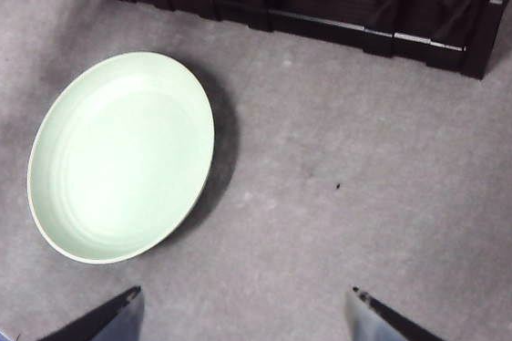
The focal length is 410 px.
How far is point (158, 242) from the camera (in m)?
0.33
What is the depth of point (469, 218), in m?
0.28
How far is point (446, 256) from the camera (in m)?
0.28
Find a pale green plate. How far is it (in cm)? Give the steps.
Position in the image: (122, 152)
Edges: (65, 255), (176, 61)
Span in the image = √((176 − 65)² + (255 − 61)²) = 224 px
Physical span ≈ 19.8 cm
Distance from the camera = focal length × physical span / span in the image = 410 × 19.8 / 224 = 36.2 cm
